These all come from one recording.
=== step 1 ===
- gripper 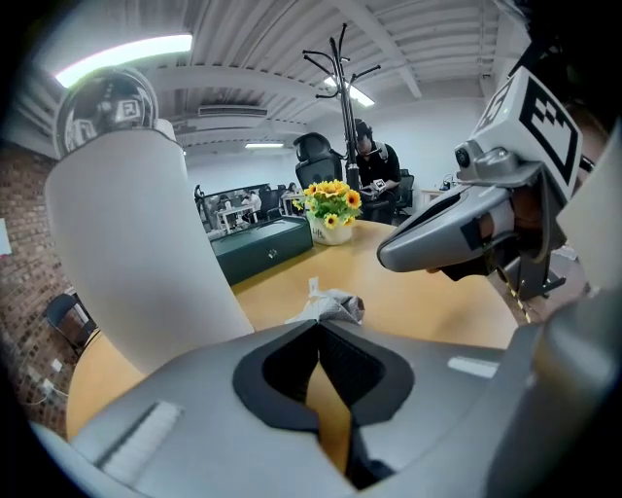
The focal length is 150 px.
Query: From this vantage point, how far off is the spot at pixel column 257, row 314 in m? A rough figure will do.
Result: 0.2 metres
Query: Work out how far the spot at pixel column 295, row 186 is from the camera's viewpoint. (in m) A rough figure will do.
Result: 4.1 metres
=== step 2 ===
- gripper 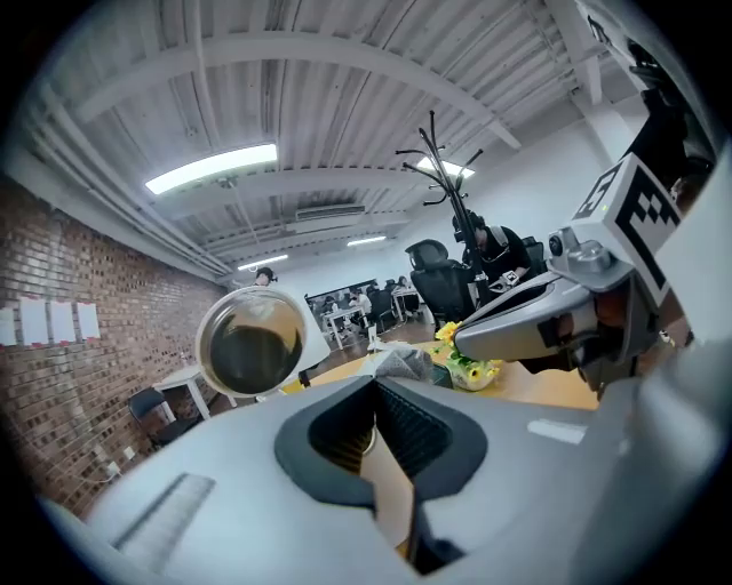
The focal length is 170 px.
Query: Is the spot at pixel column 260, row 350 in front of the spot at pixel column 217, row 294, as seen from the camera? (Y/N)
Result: Y
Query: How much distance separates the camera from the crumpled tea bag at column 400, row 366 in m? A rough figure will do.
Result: 0.1 metres
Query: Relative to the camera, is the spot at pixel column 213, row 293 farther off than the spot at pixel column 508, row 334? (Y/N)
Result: Y
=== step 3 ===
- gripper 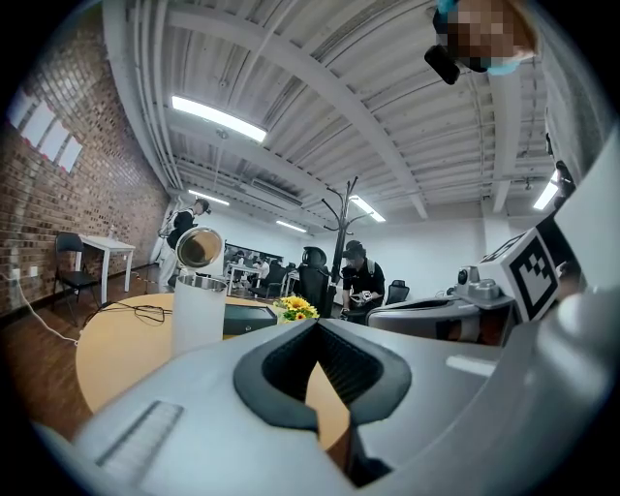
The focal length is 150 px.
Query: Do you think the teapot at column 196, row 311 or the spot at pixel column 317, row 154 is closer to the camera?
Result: The teapot at column 196, row 311
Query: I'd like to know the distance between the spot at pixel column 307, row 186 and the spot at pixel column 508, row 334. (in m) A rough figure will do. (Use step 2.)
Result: 2.7 metres
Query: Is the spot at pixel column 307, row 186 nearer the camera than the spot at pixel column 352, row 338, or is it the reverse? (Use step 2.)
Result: The spot at pixel column 307, row 186
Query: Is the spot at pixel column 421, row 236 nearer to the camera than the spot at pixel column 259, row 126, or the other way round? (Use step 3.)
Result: The spot at pixel column 259, row 126
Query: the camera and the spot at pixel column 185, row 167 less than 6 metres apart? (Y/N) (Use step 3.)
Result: Y
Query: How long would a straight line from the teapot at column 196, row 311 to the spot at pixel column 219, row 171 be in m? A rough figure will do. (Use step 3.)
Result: 3.9 metres
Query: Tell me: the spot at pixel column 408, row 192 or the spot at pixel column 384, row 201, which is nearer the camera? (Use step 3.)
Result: The spot at pixel column 408, row 192
